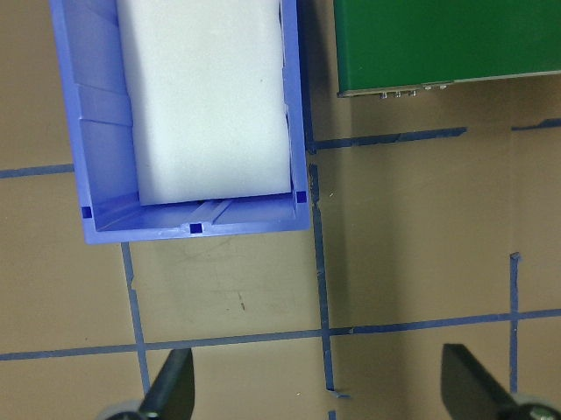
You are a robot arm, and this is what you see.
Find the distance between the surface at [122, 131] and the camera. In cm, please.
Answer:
about 41.2 cm
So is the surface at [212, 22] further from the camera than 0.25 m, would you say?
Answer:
yes
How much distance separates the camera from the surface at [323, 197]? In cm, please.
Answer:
about 47.7 cm
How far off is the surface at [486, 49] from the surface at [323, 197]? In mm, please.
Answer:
about 220 mm
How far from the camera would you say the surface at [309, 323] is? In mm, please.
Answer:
about 503 mm
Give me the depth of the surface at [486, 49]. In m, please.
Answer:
about 0.373 m
